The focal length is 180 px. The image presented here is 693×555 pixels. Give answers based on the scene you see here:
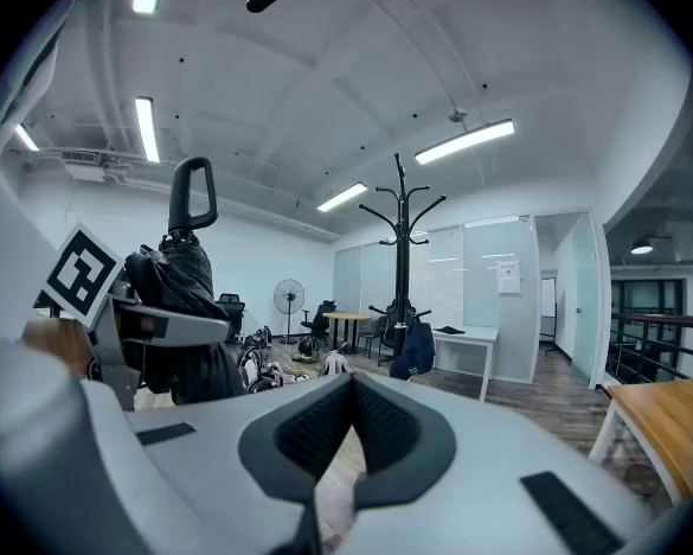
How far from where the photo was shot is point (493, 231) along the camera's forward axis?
2283 millimetres

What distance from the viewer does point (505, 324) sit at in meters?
2.010

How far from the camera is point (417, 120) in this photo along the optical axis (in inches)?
84.19

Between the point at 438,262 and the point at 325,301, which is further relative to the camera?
the point at 325,301

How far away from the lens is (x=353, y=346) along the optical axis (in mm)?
3715

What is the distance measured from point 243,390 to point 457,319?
3.091 metres

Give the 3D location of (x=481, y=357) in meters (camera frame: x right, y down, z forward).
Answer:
(2.042, 1.206, 2.166)

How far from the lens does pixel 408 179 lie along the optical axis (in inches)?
129.34

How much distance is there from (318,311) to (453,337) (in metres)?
3.218

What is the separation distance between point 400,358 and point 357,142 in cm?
348.1

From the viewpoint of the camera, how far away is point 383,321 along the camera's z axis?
3.295m

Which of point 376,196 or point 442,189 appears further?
point 376,196

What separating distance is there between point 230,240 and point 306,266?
1922 millimetres

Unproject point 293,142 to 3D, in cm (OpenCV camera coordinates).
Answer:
(-100.1, -250.5, 282.9)

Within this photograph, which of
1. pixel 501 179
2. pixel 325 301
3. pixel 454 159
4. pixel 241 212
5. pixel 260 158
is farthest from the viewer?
pixel 325 301

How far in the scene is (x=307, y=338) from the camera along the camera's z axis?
9.180 feet

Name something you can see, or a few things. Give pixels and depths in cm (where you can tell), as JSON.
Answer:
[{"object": "umbrella", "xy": [177, 280]}, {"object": "coat rack", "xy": [400, 243], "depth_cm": 77.3}]

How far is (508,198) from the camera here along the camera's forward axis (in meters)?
2.115
